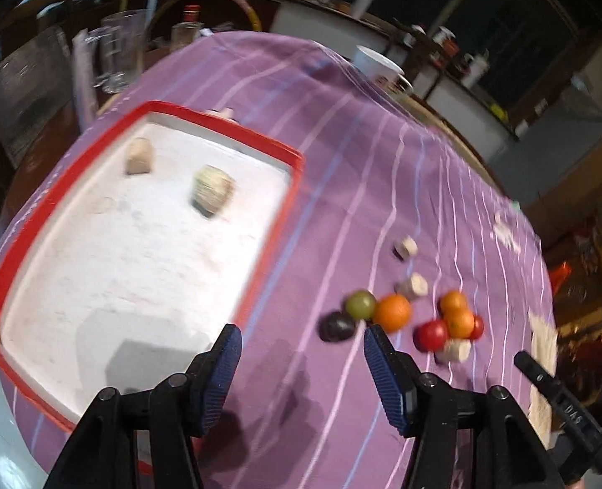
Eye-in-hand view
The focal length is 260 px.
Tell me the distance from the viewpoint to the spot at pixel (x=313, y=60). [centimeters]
38.1
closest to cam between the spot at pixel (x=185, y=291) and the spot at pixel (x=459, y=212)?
spot at pixel (x=185, y=291)
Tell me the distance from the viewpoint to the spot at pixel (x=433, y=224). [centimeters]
32.3
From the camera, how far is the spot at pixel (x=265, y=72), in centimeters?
33.8
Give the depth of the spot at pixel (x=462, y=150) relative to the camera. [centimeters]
58.3
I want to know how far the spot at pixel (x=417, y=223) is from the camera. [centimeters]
30.9
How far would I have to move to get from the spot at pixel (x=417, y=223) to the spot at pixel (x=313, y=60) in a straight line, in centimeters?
34.2
